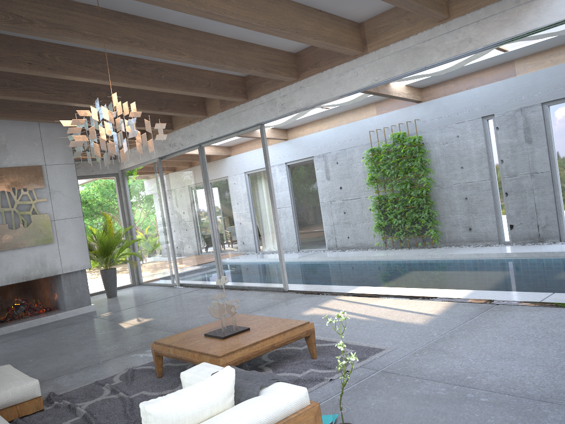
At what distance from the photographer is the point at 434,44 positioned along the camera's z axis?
18.3ft

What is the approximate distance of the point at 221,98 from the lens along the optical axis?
25.5ft

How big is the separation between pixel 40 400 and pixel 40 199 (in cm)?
516

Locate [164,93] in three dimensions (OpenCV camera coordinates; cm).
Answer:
(-196, -197, 833)

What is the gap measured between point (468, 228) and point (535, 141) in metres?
2.10

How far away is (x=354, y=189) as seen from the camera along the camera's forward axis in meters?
12.1

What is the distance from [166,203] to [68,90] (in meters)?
3.64

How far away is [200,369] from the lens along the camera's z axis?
3039mm

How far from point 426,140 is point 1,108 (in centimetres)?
789

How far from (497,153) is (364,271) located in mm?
3391

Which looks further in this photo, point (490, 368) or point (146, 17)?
point (146, 17)

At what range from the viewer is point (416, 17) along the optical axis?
5.67 meters

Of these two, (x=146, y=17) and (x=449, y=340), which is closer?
(x=449, y=340)

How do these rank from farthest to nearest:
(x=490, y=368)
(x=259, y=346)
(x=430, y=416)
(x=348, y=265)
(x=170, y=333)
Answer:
(x=348, y=265)
(x=170, y=333)
(x=259, y=346)
(x=490, y=368)
(x=430, y=416)

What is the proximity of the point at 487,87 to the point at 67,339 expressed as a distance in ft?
27.5

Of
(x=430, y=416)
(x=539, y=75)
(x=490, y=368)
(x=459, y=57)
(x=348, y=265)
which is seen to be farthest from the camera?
(x=348, y=265)

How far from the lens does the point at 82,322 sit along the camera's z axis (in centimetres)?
809

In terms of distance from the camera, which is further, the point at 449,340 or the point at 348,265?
the point at 348,265

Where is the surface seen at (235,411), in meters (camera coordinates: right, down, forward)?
(-0.22, 0.93, 2.32)

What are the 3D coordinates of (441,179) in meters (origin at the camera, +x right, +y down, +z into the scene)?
(3.30, -0.68, 10.41)

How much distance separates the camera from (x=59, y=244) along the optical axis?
873cm

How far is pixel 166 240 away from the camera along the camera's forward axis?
35.0ft

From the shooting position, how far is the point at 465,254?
9.16 metres
